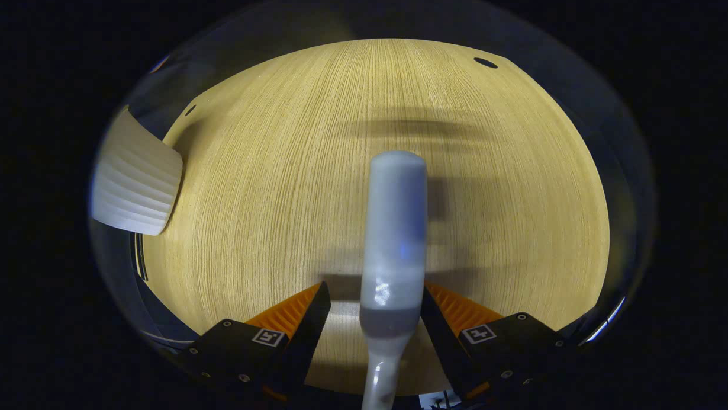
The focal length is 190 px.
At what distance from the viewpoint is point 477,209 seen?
152mm

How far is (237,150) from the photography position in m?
0.220

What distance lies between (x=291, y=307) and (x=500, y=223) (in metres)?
0.192

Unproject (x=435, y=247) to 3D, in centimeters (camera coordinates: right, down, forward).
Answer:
(6.2, 4.1, 15.0)

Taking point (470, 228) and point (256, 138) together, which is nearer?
point (470, 228)

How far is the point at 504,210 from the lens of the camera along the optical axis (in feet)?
0.483

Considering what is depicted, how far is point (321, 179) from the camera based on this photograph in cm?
18.2

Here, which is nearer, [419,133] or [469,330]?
[469,330]

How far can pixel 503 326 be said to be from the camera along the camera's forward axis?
5.6 centimetres

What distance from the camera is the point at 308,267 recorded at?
159 mm

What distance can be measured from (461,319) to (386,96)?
0.880 ft

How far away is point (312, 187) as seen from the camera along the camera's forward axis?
7.11 inches

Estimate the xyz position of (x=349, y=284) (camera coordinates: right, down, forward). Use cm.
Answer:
(-1.3, 7.8, 15.1)

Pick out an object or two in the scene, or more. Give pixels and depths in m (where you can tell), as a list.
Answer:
- grey-white small broom [396, 230]
- wooden desktop [273, 171]: 0.196 m
- white ribbed garbage bin [137, 183]

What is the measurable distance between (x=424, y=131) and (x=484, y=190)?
0.307ft

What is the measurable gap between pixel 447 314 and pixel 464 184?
0.129m

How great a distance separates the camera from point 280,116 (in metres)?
0.222

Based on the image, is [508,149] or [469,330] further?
[508,149]
